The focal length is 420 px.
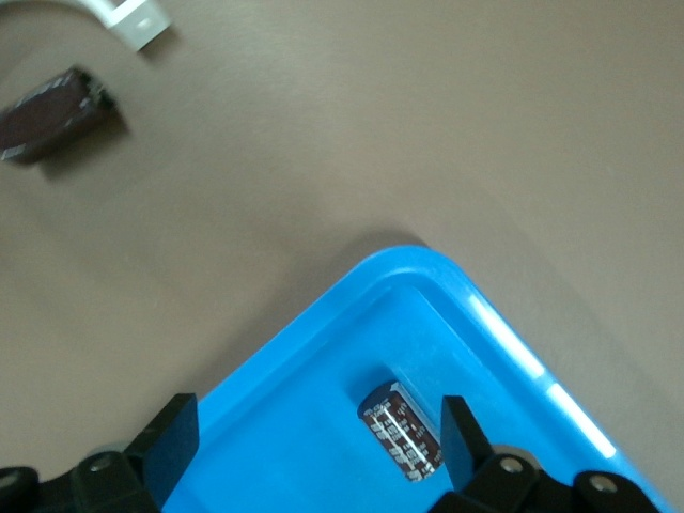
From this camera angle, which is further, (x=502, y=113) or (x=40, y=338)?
(x=40, y=338)

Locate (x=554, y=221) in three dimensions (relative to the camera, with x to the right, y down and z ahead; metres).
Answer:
(0.117, -0.022, 0.232)

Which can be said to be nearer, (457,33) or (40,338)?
(457,33)

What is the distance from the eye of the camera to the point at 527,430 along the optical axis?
9.47 inches

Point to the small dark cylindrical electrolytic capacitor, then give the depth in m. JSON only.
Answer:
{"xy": [400, 431], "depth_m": 0.223}

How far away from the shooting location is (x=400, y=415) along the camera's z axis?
0.224 m

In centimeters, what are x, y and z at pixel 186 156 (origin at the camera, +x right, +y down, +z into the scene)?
(-9.3, -6.1, 24.2)

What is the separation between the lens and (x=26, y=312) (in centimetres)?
25.7

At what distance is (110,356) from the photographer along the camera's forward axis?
25.6cm

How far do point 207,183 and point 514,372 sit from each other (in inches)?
7.85

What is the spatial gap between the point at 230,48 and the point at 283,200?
9.1cm

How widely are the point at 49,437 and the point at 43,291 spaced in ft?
0.312

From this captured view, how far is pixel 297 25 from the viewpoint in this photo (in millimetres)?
231

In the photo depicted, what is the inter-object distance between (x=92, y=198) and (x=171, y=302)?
79mm

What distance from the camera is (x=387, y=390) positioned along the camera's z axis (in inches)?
9.08

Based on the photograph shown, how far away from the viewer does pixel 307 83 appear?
23.4 centimetres

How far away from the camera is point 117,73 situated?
241mm

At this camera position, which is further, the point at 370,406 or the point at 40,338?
the point at 40,338
